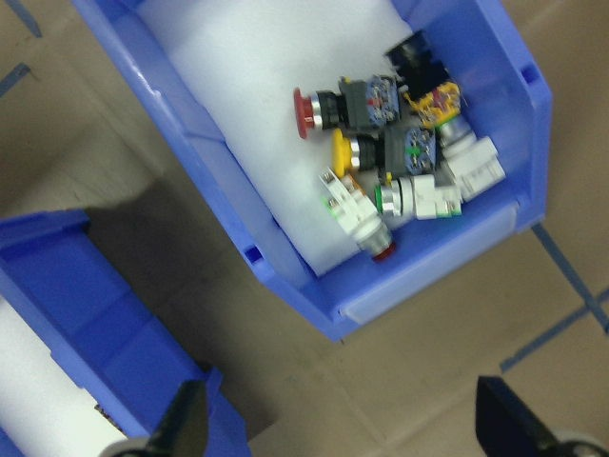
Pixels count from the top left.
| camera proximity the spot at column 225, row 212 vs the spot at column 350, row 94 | spot at column 225, row 212 |
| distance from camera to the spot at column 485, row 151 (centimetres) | 32.8 |
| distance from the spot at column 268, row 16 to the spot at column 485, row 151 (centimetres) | 20.0 |
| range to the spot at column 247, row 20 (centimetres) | 35.1 |
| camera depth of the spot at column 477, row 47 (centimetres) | 27.9 |
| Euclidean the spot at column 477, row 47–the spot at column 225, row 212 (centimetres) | 19.0 |
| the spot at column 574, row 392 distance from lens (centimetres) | 42.2 |
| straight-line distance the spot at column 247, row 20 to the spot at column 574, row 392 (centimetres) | 45.0 |
